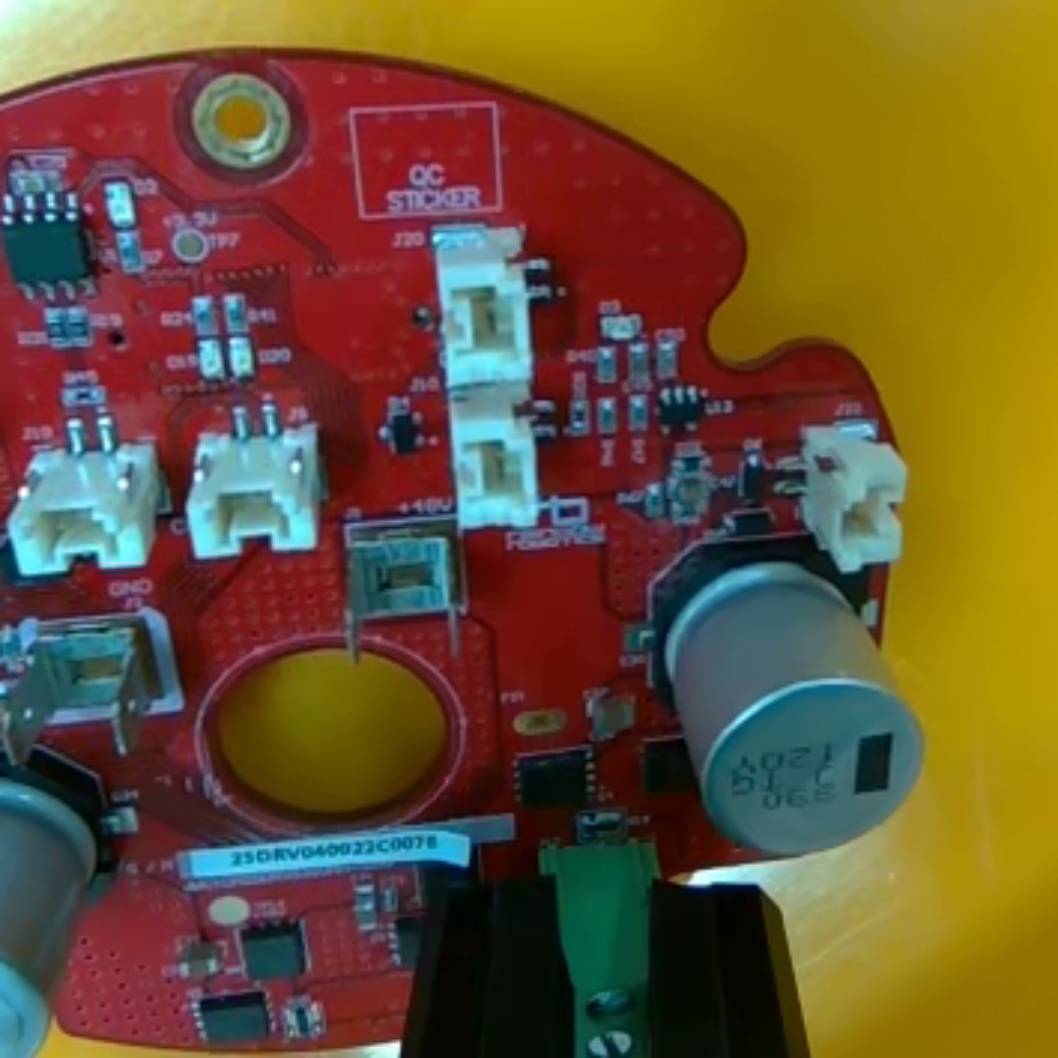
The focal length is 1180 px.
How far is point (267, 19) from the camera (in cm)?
8.7
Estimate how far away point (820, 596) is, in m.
0.093
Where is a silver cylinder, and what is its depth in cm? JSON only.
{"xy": [781, 703], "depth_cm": 8.4}
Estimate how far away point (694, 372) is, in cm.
9.0
